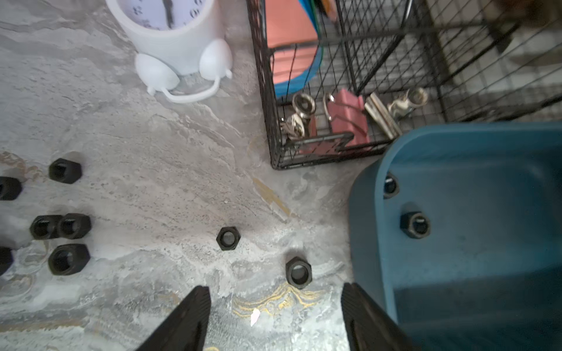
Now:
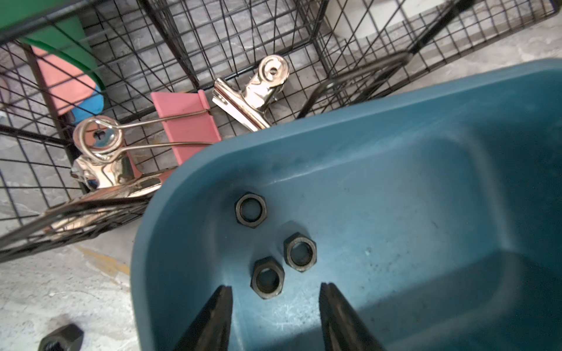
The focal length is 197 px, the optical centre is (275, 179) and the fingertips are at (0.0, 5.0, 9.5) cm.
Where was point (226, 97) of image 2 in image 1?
[375, 105]
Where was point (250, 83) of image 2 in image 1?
[396, 101]
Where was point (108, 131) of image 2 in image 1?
[309, 103]
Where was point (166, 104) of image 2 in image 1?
[348, 98]
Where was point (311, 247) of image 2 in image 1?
[427, 223]
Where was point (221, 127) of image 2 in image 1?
[367, 124]
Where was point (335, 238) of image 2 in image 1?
[439, 222]
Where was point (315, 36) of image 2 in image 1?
[442, 84]
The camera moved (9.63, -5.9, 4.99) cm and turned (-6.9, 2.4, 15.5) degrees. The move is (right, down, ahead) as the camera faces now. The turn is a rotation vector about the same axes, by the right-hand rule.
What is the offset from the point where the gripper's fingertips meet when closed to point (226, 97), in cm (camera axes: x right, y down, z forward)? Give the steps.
Match in image 1: (375, 105)
Lens distortion: small
Without the rotation = (375, 105) rotated by (6.9, -2.4, -15.5) degrees = (343, 54)
Disparity in x = 343 - 226 = 117 px
Pixels from centre = 343 - 275 = 68 px
Depth = (focal length × move right - pixels from centre × move ahead) / disparity = (197 × 9.63 - 68 × 4.99) / 117 = (1897.11 - 339.32) / 117 = 1557.79 / 117 = 13.3 cm
Right of the camera ≈ -3.3 cm
Down from the camera ≈ -5.2 cm
Offset = (right, down, depth) - fingertips = (-3.3, -5.2, 13.3) - (0.0, 5.0, 9.5) = (-3.3, -10.2, 3.8) cm
If I closed now, would that point be between the fingertips? no
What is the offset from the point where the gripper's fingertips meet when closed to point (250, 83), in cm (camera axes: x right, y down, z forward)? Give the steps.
Match in image 1: (396, 101)
Lens distortion: small
Without the rotation = (396, 101) rotated by (6.9, -2.4, -15.5) degrees = (363, 44)
Disparity in x = 363 - 250 = 113 px
Pixels from centre = 363 - 275 = 88 px
Depth = (focal length × move right - pixels from centre × move ahead) / disparity = (197 × 9.63 - 88 × 4.99) / 113 = (1897.11 - 439.12) / 113 = 1457.99 / 113 = 12.9 cm
Right of the camera ≈ -1.7 cm
Down from the camera ≈ -5.9 cm
Offset = (right, down, depth) - fingertips = (-1.7, -5.9, 12.9) - (0.0, 5.0, 9.5) = (-1.7, -10.9, 3.4) cm
If I closed now, would that point be between the fingertips? no
